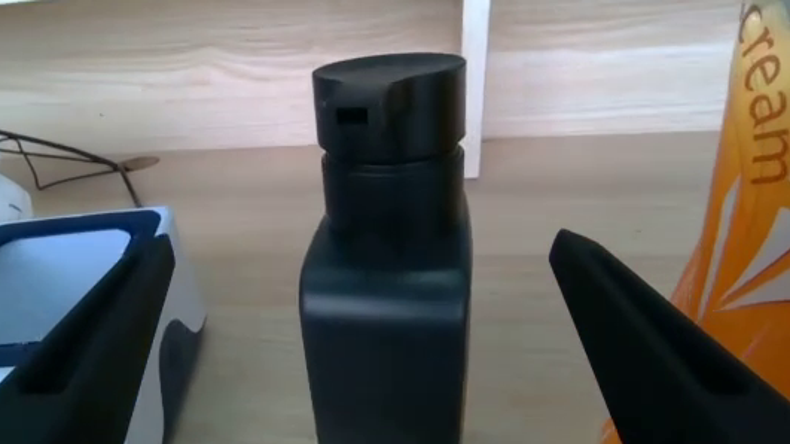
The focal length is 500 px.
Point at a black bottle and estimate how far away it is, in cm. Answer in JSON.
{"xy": [387, 298], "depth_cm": 9.5}
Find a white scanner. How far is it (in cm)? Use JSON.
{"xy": [20, 322], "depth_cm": 17.9}
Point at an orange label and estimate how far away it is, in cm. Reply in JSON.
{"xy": [734, 224], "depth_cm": 11.4}
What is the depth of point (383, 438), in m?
0.113
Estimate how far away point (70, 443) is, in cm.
7.2
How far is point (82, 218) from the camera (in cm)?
23.3
